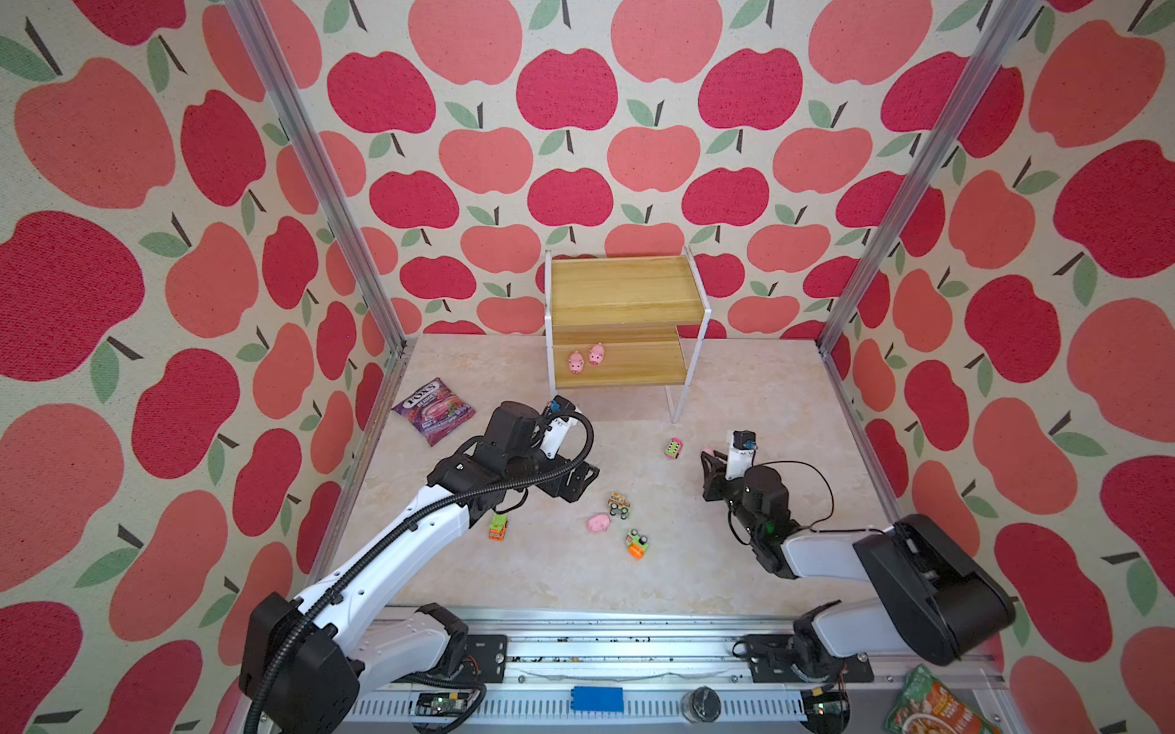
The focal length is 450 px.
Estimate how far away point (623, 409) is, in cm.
108.8
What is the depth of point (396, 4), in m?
0.723
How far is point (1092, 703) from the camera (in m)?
0.615
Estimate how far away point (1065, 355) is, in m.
0.639
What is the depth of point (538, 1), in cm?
73.1
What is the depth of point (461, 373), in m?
1.176
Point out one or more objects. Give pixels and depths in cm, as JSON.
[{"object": "wooden two-tier shelf", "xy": [612, 320], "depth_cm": 80.7}, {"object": "yellow green toy car", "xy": [618, 504], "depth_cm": 90.3}, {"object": "orange toy car with eyes", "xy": [637, 544], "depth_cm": 85.9}, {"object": "round black knob", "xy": [702, 704], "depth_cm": 62.8}, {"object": "blue block on rail", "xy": [582, 698], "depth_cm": 70.3}, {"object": "green snack bag", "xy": [927, 705], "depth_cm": 70.0}]
